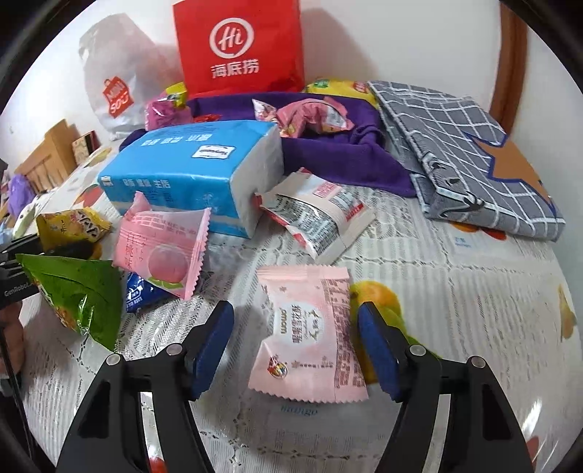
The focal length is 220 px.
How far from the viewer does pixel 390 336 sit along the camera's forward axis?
8.1cm

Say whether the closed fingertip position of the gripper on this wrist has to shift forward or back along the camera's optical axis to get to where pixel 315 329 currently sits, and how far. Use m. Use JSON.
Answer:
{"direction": "back", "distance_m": 0.028}

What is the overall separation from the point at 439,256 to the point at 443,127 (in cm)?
25.6

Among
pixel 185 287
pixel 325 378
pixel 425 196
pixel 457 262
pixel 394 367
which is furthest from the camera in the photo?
pixel 425 196

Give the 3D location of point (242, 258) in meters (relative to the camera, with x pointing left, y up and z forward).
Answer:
(0.036, -0.007, 0.147)

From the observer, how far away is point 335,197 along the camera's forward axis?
0.500 ft

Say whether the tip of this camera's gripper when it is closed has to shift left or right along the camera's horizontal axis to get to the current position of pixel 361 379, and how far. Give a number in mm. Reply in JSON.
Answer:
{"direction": "right", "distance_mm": 31}

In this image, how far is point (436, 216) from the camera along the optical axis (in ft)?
0.53

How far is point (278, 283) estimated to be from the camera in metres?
0.12

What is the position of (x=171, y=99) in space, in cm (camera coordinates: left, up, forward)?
(15.8, 18.8, 20.6)

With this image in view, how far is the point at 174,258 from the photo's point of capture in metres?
0.11

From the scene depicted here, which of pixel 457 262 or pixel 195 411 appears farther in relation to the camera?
pixel 457 262

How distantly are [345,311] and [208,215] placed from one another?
0.298 ft

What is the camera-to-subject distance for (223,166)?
11.9cm

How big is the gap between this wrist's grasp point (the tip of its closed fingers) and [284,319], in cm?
2.4

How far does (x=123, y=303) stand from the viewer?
4.74 inches

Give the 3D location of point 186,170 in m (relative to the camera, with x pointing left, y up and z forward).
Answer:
(0.067, 0.048, 0.120)

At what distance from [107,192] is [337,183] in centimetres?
22.0

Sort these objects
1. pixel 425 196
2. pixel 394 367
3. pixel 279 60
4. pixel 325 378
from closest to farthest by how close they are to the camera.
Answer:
pixel 394 367 < pixel 325 378 < pixel 425 196 < pixel 279 60

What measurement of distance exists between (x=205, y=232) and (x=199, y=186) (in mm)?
28

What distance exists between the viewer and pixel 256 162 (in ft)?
0.46

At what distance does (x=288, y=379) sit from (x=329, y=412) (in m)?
0.03

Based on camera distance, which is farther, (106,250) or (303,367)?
(106,250)

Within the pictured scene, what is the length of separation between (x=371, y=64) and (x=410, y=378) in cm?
52.8

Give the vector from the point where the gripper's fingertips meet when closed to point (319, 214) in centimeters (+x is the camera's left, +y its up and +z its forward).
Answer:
(-1.4, 5.8, 1.4)

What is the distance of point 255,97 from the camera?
0.33 metres
